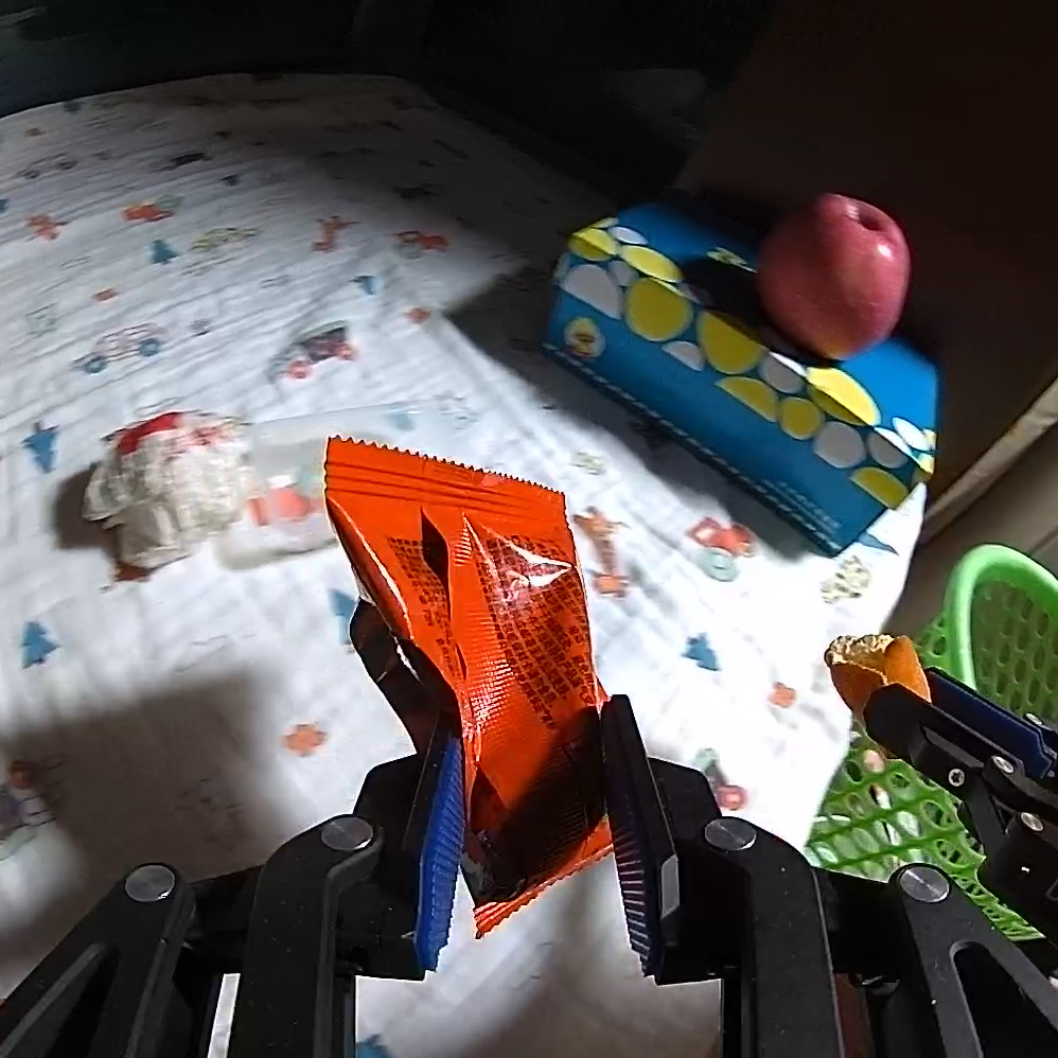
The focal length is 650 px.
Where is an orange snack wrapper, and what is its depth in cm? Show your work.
Position in the image: (463, 558)
Opposite edges: (429, 458), (576, 871)
Size in pixels = √((576 − 429)² + (871 − 458)²) = 438 px
Actual size ≈ 8.4 cm
Depth = focal length × actual size ÷ size in pixels = 650 × 8.4 ÷ 438 = 12.5 cm
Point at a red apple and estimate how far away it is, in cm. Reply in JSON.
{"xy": [834, 266], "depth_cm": 26.1}
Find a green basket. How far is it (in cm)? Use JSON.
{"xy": [1010, 634], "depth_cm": 38.2}
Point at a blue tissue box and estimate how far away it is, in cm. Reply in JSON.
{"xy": [657, 318], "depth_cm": 31.2}
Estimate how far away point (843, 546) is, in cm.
34.0
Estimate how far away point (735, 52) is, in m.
0.432
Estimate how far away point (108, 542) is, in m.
0.223
